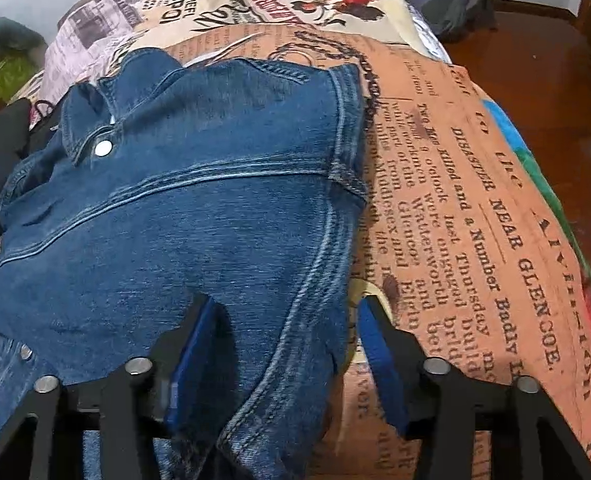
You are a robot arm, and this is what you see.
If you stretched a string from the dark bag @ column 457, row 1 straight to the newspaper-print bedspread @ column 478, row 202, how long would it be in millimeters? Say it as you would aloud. one thousand two hundred sixty millimetres
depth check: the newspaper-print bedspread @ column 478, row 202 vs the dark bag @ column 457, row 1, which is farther the dark bag
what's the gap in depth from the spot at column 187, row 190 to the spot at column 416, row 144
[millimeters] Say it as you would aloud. forty-two millimetres
